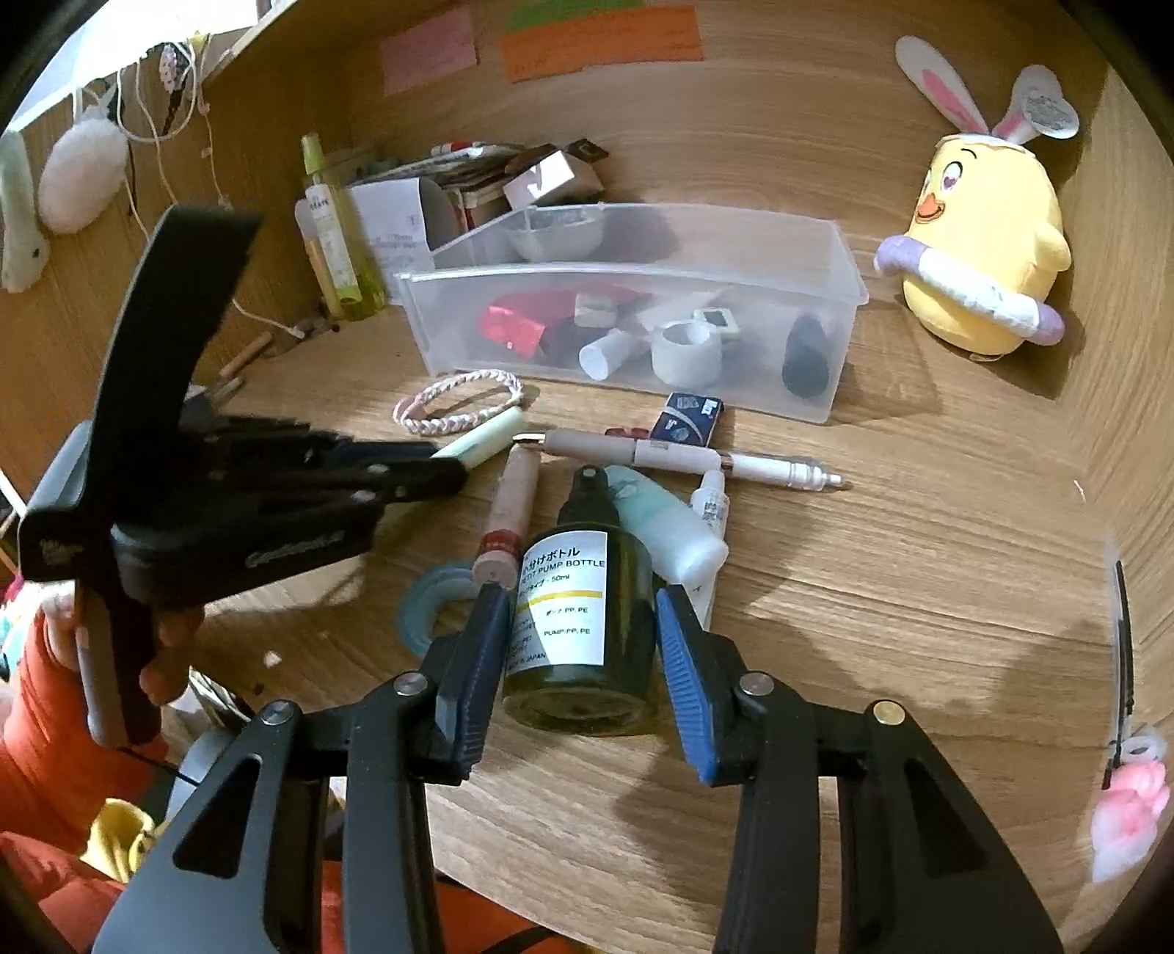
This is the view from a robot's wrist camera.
- If the blue tape roll is the reference, is the dark green pump bottle closer to the camera or farther away? Format: JSON
- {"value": "closer"}
- Would the dark green pump bottle be too wide for fingers opened to 6 centimetres? Format: JSON
- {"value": false}
